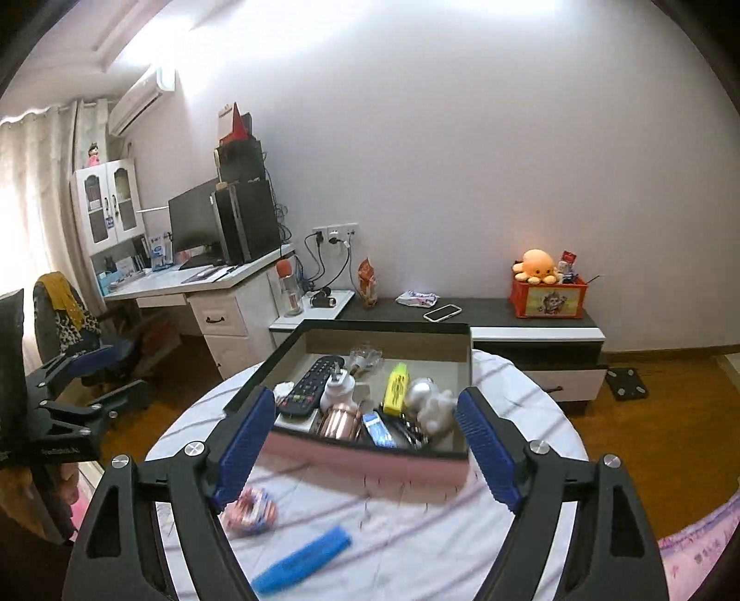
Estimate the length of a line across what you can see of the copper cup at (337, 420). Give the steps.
True span ≈ 4.0 cm
Edge pixels: (324, 417), (359, 427)
Apparent span = √((359 − 324)² + (427 − 417)²) = 36 px
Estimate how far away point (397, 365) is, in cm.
40.6
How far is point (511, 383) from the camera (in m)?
0.352
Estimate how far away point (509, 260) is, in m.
1.197
